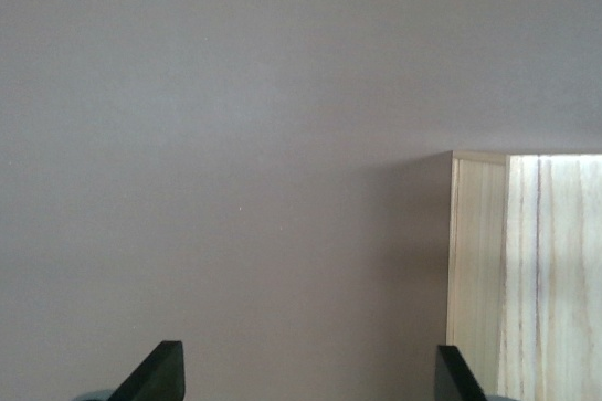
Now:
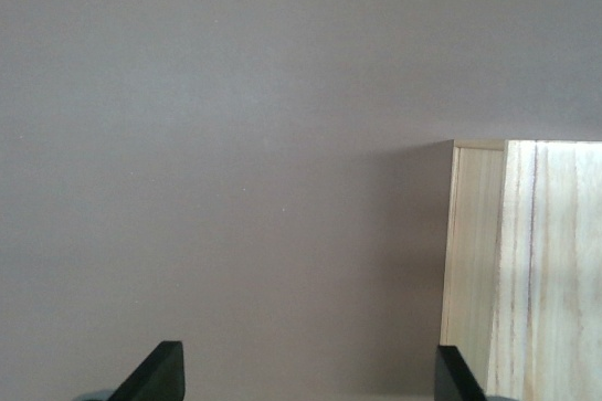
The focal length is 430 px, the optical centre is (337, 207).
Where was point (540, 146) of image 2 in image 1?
[543, 160]
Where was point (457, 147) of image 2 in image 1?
[457, 158]
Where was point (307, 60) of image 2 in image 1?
[300, 74]
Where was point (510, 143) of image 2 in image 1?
[512, 158]
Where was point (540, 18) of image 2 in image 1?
[536, 24]
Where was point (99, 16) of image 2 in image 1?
[86, 36]
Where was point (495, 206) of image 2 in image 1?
[498, 222]
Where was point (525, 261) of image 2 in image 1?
[531, 279]
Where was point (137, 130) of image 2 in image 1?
[129, 152]
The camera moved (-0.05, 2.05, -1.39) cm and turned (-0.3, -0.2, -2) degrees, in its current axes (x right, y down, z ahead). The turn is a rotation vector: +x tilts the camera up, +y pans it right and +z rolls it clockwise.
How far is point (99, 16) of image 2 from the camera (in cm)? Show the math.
In image 1: (86, 36)
Lens distortion: small
Without the rotation = (86, 36) rotated by (0.3, 0.2, 2) degrees = (94, 25)
Disparity in y = 25 - 16 = 9 px, too small to triangulate
Estimated depth ~ 61.0 cm
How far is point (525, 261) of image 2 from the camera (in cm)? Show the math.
In image 1: (531, 279)
Lens distortion: small
Without the rotation = (531, 279) rotated by (0.3, 0.2, 2) degrees = (530, 284)
Disparity in y = 284 - 261 = 23 px
Pixels from centre = 284 - 207 = 77 px
Depth = (focal length * move down - pixels from centre * move ahead) / disparity = (430 * 2.05 - 77 * (-1.39)) / 23 = (881.5 - (-107.03)) / 23 = 988.53 / 23 = 43.0 cm
